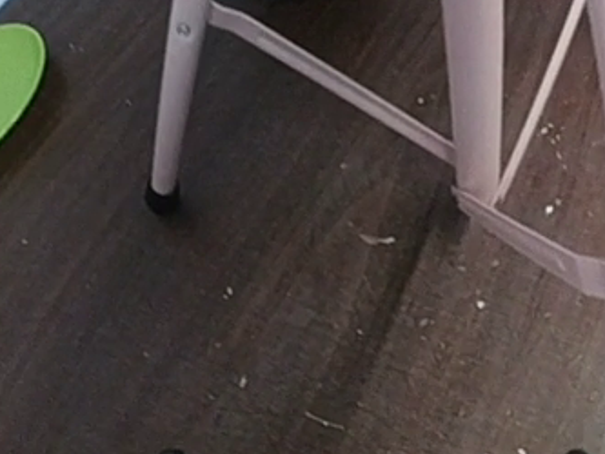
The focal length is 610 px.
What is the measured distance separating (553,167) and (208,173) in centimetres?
19.2

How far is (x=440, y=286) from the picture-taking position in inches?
11.19

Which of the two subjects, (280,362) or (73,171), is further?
(73,171)

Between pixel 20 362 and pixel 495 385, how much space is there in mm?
253

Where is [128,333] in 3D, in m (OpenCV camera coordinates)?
(-0.093, 0.057, 0.314)

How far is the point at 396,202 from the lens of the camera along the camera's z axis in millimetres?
312

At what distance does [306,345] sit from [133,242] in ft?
0.396

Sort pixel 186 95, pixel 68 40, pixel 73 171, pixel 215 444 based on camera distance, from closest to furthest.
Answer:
pixel 186 95, pixel 215 444, pixel 73 171, pixel 68 40

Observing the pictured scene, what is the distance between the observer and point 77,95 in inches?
16.42

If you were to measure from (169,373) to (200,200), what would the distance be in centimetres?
9.9

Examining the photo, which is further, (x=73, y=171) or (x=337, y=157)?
(x=73, y=171)

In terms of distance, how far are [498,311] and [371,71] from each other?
167 mm

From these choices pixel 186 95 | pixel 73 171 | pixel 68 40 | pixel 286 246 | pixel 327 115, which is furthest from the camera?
pixel 68 40

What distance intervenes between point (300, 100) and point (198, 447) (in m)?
0.205

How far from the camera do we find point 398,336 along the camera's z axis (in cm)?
27.8

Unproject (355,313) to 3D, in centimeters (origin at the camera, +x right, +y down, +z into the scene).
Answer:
(2.5, 4.1, 28.9)

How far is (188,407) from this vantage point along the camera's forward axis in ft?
0.939

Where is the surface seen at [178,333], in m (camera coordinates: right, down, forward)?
(-0.063, 0.054, 0.307)

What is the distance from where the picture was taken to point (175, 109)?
0.252 m

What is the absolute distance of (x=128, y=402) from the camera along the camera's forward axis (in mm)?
295

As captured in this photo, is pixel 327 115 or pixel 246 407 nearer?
pixel 246 407

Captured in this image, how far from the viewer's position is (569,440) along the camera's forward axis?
0.235 m

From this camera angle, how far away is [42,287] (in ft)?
1.122
